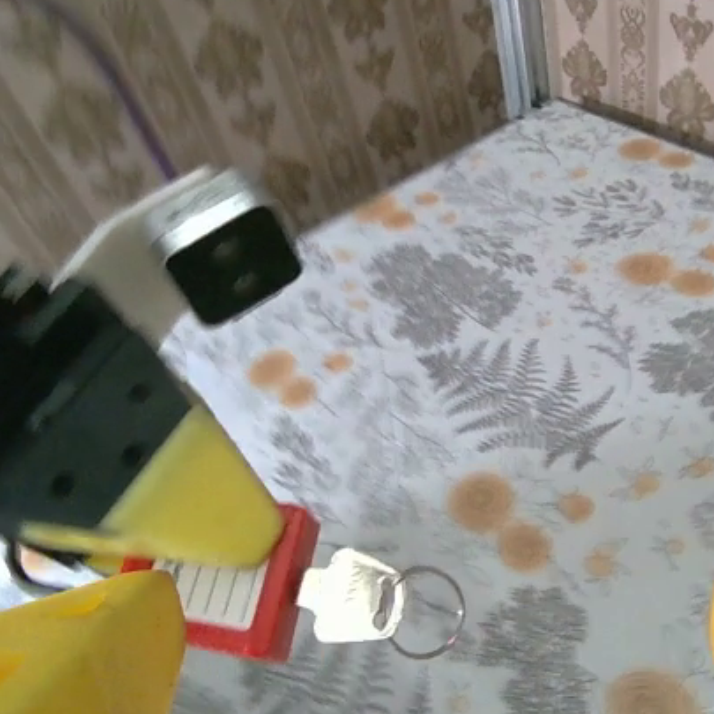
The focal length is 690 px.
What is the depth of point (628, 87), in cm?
71.9
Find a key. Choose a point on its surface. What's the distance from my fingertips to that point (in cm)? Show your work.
Where the fingertips would meet: pixel (447, 602), depth ~ 9.3 cm
Key: pixel (357, 596), depth ~ 17.3 cm
Forward = object depth - fingertip depth = 17.3 - 9.3 = 8.0 cm
Right of the fingertips ~ -2.2 cm
Down from the fingertips ~ 2.9 cm
Straight-line distance = sqrt(forward**2 + right**2 + down**2) = sqrt(8.0**2 + (-2.2)**2 + 2.9**2) = 8.8 cm
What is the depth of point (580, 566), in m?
0.378
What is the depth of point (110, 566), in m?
0.184
